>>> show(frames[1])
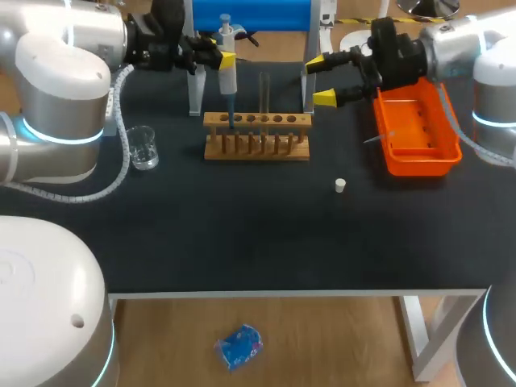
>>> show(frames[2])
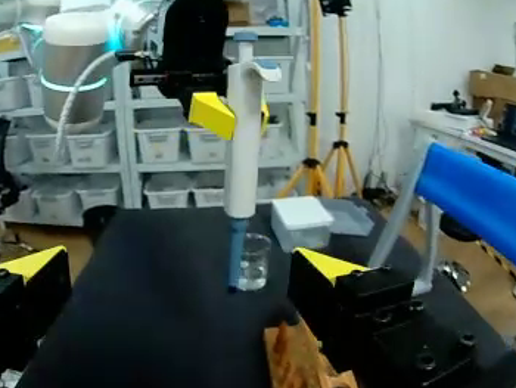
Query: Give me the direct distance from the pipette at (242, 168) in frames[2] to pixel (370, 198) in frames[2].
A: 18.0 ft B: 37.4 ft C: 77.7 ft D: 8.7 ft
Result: D
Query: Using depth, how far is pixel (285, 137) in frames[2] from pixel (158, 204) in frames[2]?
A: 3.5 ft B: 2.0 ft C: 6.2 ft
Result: A
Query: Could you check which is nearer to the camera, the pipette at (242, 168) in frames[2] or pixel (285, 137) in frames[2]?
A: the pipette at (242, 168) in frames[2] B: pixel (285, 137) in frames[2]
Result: A
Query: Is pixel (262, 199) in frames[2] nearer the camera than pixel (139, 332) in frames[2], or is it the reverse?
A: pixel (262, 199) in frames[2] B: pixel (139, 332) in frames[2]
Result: B
